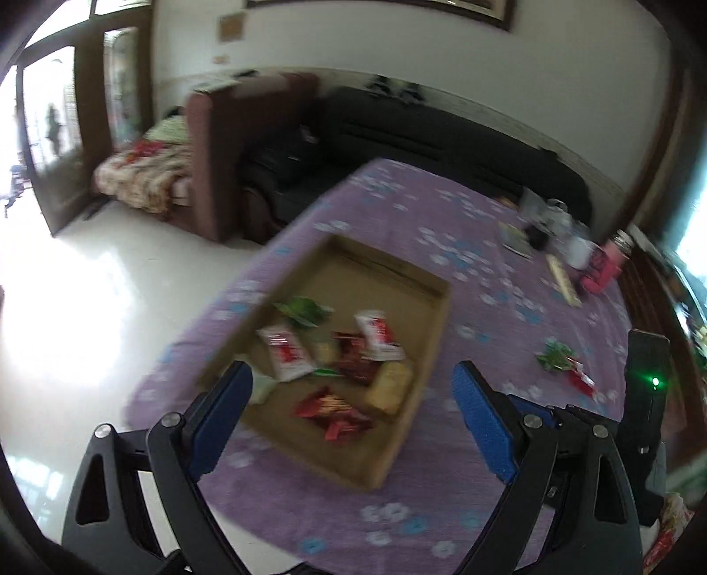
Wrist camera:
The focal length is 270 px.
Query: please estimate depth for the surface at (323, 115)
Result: The estimated depth of the surface at (323, 115) from the camera is 54.8 in.
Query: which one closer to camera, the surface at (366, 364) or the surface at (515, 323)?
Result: Out of the surface at (366, 364) and the surface at (515, 323), closest to the camera is the surface at (366, 364).
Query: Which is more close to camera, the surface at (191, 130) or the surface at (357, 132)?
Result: Of the two, the surface at (191, 130) and the surface at (357, 132), the one nearest the camera is the surface at (191, 130).
